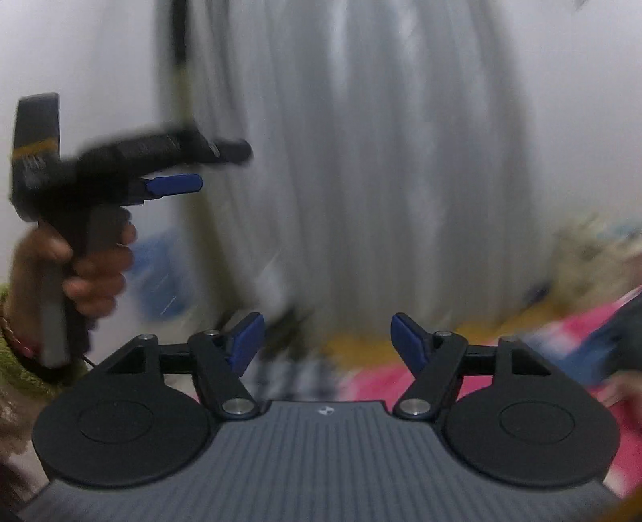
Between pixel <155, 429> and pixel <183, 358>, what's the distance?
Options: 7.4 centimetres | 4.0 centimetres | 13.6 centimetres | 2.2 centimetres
4.0 centimetres
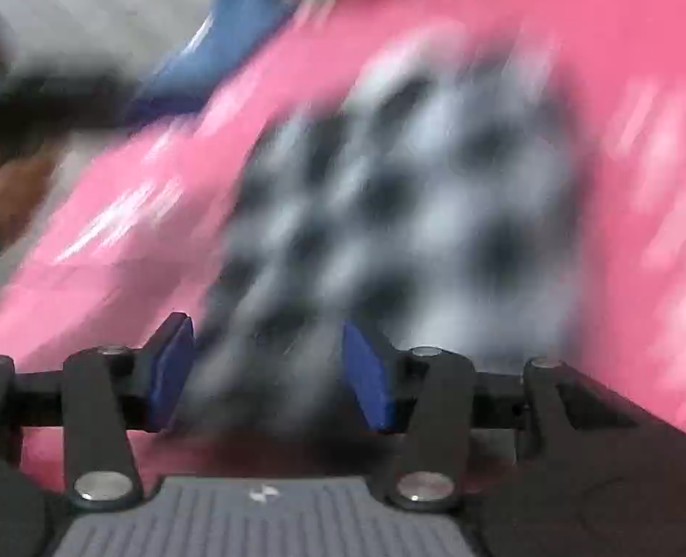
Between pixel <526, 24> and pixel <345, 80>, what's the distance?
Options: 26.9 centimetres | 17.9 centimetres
17.9 centimetres
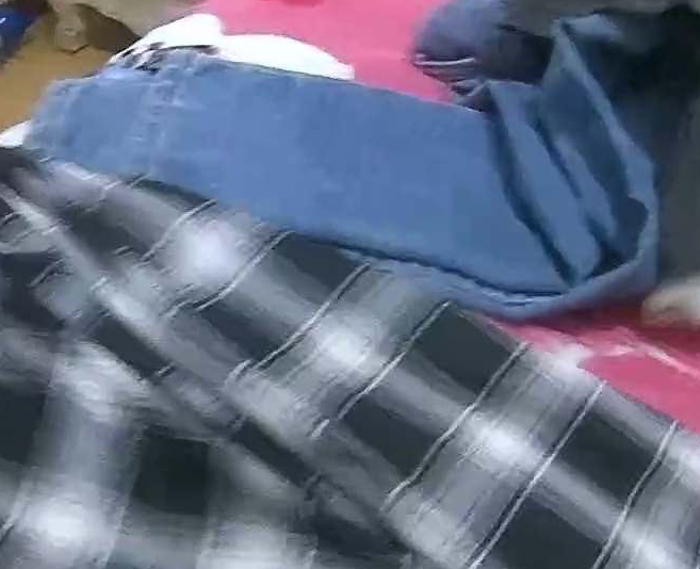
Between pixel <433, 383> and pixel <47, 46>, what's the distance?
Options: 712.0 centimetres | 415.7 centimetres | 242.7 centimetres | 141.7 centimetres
141.7 centimetres
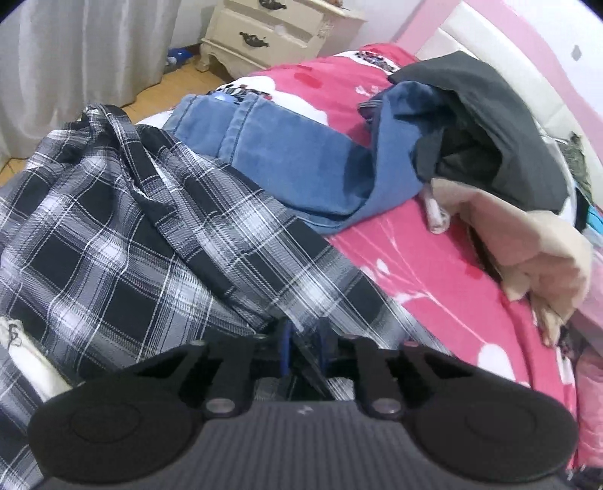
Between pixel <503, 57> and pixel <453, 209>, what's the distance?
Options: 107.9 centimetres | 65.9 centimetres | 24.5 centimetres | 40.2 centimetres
107.9 centimetres
